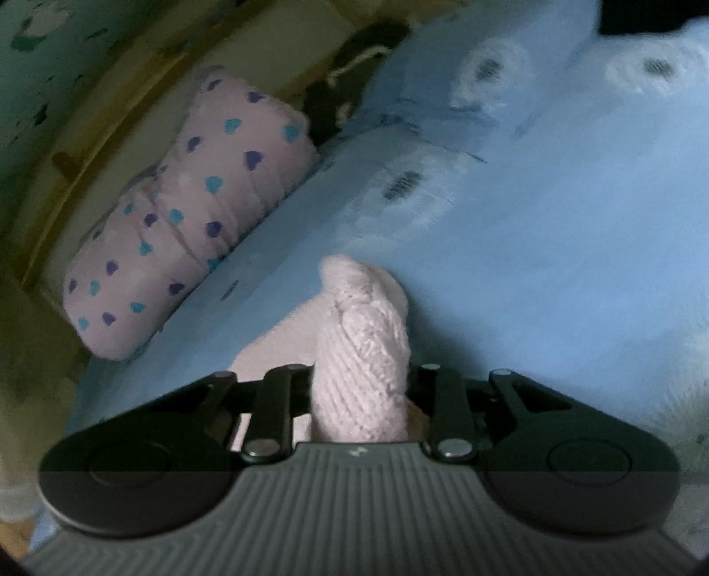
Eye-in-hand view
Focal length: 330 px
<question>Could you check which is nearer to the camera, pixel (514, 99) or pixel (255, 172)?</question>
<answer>Pixel (514, 99), it seems.</answer>
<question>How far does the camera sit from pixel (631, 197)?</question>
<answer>Looks like 132 millimetres.</answer>
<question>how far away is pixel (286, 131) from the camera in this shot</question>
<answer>It's about 663 millimetres away.</answer>
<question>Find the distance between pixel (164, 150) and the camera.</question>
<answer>1044 millimetres or so.</answer>
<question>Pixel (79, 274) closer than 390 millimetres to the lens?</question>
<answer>No</answer>
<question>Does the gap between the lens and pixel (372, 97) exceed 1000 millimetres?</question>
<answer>No</answer>
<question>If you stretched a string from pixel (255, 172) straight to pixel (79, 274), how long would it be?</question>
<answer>They're about 586 millimetres apart.</answer>
